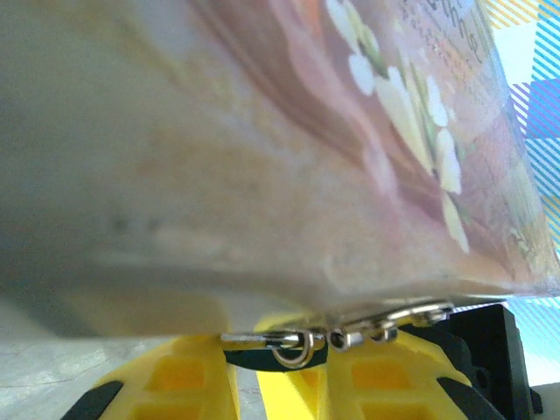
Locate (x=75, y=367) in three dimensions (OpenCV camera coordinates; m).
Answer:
(-0.084, 0.066, 0.144)

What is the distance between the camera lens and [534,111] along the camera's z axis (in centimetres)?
53.1

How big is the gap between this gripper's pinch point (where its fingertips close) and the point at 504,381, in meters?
0.095

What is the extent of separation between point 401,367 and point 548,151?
618mm

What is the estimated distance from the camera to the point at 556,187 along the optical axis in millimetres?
520

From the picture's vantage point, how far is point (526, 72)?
534 millimetres

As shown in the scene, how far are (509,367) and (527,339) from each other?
0.566 metres

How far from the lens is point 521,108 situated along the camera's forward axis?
0.541m

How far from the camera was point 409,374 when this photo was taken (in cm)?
6.4

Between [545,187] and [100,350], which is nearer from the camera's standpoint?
[100,350]

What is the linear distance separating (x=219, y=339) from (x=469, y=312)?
0.402 feet

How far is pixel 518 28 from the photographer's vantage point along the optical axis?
0.535m

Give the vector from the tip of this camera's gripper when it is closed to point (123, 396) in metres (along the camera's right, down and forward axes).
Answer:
(-0.026, -0.004, -0.035)

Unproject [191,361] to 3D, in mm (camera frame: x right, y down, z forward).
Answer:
(-17, 31, 70)

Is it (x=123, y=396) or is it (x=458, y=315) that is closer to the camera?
(x=123, y=396)

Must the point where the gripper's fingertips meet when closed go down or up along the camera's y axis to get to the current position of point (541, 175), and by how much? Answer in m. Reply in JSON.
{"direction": "up", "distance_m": 0.091}

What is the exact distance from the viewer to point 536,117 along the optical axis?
0.530 meters

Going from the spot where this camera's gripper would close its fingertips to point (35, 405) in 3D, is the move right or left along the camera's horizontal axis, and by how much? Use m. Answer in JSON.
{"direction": "left", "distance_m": 0.095}

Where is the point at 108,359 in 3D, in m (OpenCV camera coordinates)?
(-0.076, 0.067, 0.154)

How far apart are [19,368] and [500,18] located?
0.725 metres

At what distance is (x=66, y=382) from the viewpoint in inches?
5.58

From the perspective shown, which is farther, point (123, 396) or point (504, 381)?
point (504, 381)

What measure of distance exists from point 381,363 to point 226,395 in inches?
1.21

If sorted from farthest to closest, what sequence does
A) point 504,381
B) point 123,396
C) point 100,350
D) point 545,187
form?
point 545,187, point 100,350, point 504,381, point 123,396

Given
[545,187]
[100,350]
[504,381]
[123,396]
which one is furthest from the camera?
[545,187]

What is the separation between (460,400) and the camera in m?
0.056
